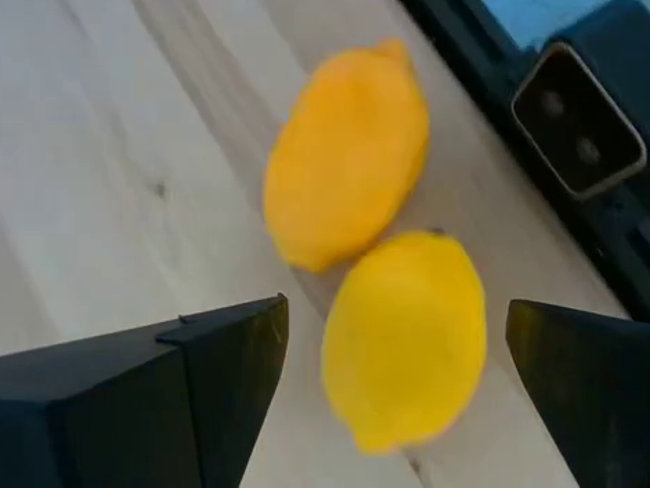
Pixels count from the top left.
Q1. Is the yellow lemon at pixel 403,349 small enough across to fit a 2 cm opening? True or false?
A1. False.

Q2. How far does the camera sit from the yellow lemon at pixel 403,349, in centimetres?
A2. 13 cm.

